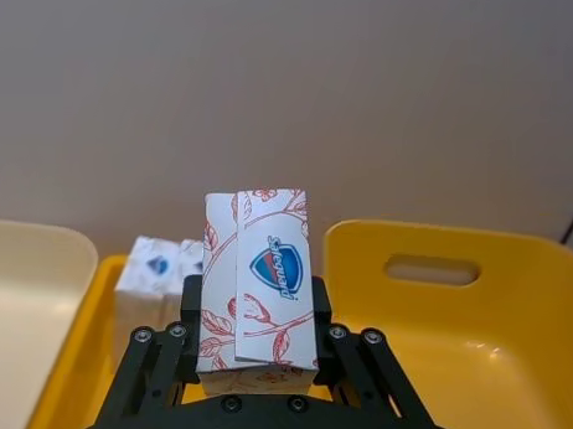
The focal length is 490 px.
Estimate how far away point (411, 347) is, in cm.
43.7
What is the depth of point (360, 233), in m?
0.400
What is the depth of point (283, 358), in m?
0.139
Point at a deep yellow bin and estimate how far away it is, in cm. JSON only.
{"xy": [510, 353], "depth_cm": 42.9}
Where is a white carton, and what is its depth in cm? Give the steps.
Position in the image: (256, 329)
Edges: (202, 292), (310, 290)
Apparent size = sqrt((310 - 202)^2 + (292 - 290)^2) = 108 px
Actual size: about 3.3 cm
Depth = focal length * actual size / apparent size = 490 * 3.3 / 108 = 15.0 cm
